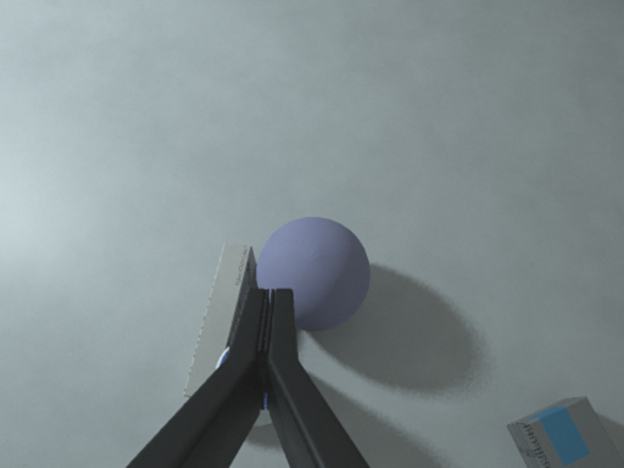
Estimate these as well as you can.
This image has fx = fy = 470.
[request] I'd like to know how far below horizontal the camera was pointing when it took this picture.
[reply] 68 degrees.
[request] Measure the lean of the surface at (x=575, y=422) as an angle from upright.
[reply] 90 degrees.
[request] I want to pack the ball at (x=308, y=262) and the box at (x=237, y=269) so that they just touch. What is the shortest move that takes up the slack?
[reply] 0.007 meters.
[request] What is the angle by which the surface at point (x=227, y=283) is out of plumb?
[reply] 90 degrees.
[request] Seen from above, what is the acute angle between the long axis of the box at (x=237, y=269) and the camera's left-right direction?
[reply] 80 degrees.
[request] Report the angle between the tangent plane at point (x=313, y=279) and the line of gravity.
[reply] 67 degrees.
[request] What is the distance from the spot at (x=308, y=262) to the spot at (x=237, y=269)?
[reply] 0.055 meters.
